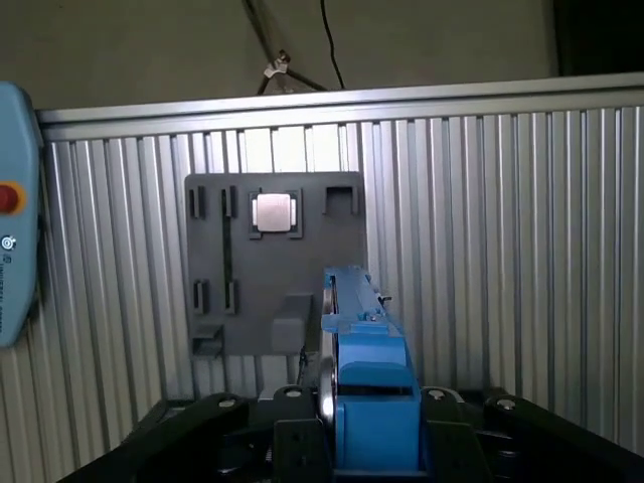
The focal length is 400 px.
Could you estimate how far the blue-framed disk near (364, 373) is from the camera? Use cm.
Close to 11.4 cm.

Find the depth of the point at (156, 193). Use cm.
That's 46.5 cm.

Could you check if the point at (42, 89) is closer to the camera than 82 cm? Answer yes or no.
No

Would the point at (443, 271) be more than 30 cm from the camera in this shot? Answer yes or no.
Yes

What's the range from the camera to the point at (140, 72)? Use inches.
Around 47.3 in.

